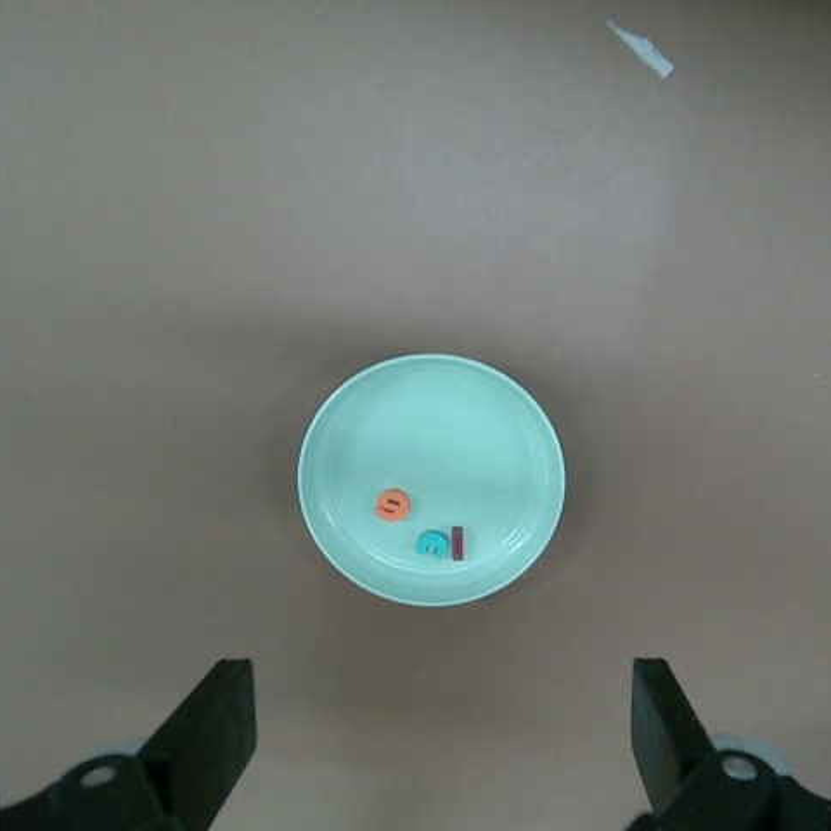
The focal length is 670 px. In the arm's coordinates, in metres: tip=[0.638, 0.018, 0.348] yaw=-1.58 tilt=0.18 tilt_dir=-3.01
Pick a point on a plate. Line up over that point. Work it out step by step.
Plate: at (437, 428)
Where the gripper would land: (459, 382)
Offset right in the image: about -0.018 m
Offset up in the image: about -0.036 m
Image right, in the arm's axes = (cos(yaw), sin(yaw)) = (cos(-1.58), sin(-1.58)) = (-0.009, -1.000)
Image up, in the arm's axes = (-sin(yaw), cos(yaw)) = (1.000, -0.009)
Move = offset right * image right + offset up * image up = -0.018 * (-0.009, -1.000) + (-0.036) * (1.000, -0.009) = (-0.036, 0.018) m
Target = tip + move = (0.638, 0.018) + (-0.036, 0.018) = (0.602, 0.036) m
Length of the move = sqrt((-0.036)^2 + 0.018^2) = 0.040 m
Lined up to begin with (within 0.02 m)? 0.040 >= 0.02, so no
